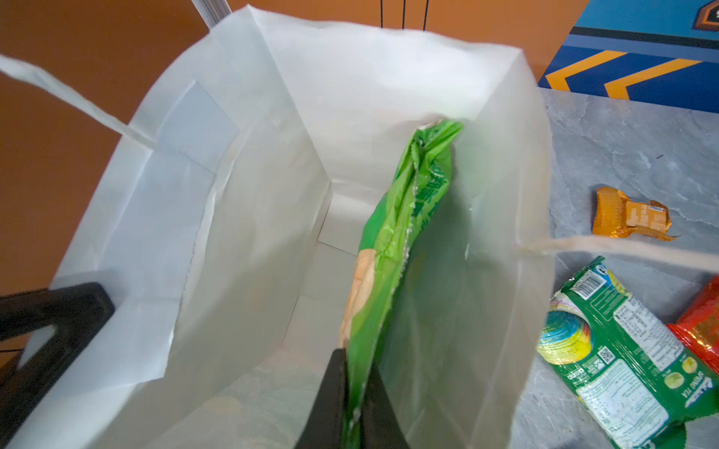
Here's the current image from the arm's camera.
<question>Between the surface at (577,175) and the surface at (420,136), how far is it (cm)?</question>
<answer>That's roughly 37.8 centimetres.</answer>
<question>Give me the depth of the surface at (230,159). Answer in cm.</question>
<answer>That's 15.0 centimetres.</answer>
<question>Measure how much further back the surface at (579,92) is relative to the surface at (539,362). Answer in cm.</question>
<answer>About 12.5 centimetres.</answer>
